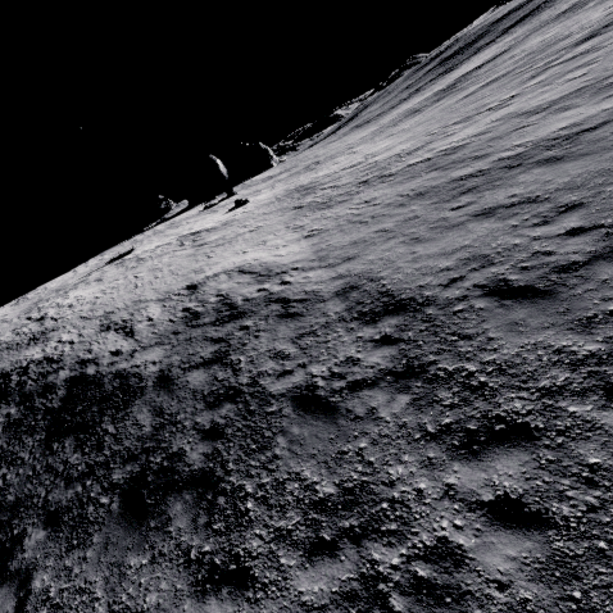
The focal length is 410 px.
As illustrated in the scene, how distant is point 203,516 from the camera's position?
6.86 m

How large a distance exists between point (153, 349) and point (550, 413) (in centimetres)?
1205

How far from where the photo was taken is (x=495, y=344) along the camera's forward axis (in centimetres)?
673

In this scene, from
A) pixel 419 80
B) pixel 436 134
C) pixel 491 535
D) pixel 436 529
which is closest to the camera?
pixel 491 535

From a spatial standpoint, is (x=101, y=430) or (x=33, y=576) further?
(x=101, y=430)

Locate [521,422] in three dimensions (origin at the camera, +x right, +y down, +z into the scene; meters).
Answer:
(2.70, 1.47, 5.36)

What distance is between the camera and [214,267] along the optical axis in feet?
62.5

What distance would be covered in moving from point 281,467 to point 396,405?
85.8 inches

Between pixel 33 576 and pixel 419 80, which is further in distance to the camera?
pixel 419 80

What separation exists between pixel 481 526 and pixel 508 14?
85.9 meters

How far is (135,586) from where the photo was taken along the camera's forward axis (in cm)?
633

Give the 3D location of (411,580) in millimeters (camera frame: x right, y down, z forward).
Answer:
(1108, 2943, 4488)

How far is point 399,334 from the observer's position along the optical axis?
326 inches

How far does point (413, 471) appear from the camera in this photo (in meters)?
5.58

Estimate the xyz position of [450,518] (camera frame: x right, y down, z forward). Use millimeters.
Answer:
(1642, 2441, 4826)

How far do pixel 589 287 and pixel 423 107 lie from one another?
39.4 meters

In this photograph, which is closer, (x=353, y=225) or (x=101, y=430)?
(x=101, y=430)

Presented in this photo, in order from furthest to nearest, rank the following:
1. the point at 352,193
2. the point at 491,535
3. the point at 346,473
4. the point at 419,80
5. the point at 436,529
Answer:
the point at 419,80 → the point at 352,193 → the point at 346,473 → the point at 436,529 → the point at 491,535

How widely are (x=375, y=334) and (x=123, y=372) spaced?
8.98 meters

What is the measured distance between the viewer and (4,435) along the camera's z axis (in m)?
13.2

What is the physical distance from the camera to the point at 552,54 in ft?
82.8

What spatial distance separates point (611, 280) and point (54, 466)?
12.9 metres

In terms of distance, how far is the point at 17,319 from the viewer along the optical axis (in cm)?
2614
